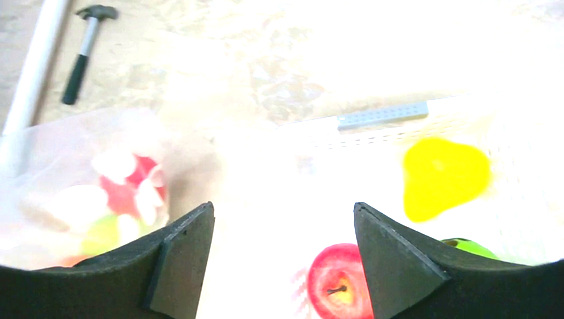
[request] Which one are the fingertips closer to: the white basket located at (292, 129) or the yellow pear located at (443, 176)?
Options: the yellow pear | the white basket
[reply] the white basket
